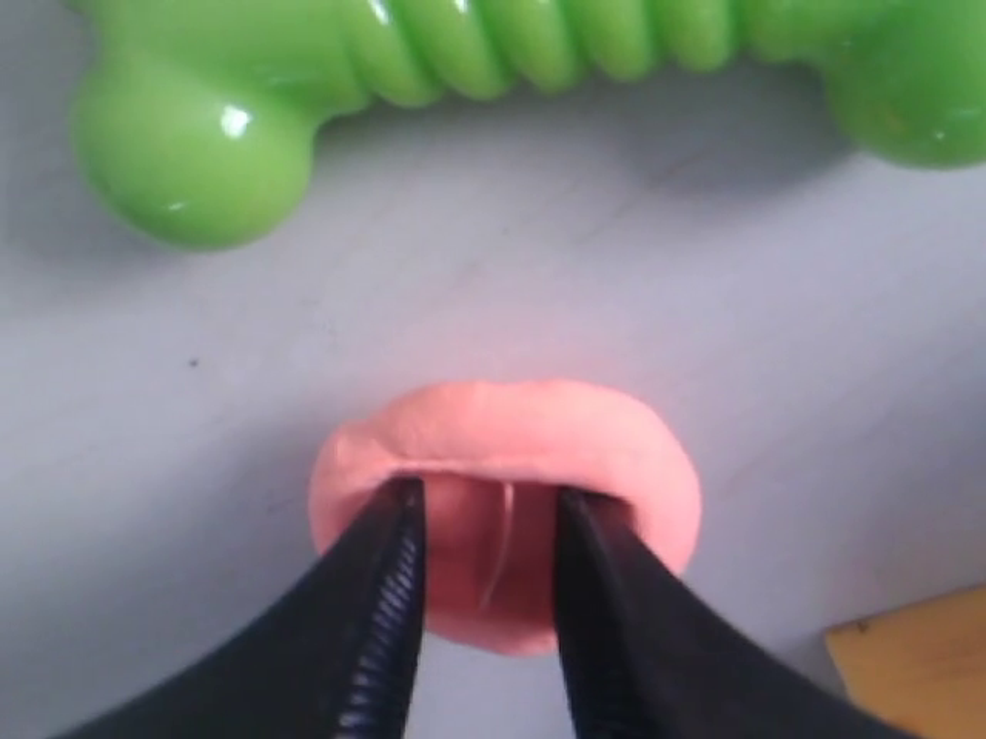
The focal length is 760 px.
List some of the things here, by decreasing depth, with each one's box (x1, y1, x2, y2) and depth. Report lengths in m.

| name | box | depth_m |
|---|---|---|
| orange wooden block | [826, 588, 986, 739] | 0.136 |
| green bone toy | [74, 0, 986, 249] | 0.093 |

